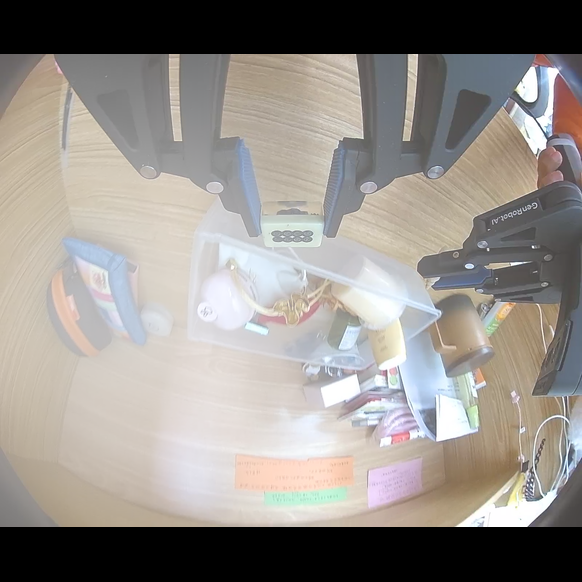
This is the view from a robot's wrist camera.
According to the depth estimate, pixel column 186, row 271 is 27.0 cm from the camera.
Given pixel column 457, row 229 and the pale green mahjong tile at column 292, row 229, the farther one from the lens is pixel column 457, row 229.
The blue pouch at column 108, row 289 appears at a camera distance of 20.6 cm.
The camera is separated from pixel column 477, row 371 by 32.7 cm.
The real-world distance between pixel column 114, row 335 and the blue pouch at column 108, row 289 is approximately 14.0 cm.
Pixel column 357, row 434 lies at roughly 34.1 cm from the camera.
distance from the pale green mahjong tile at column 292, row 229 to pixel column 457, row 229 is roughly 21.9 cm
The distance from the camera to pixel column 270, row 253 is 15.5 cm.
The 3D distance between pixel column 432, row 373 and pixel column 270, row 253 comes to 36.6 cm.
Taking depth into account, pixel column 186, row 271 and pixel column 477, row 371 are 56.1 cm apart.
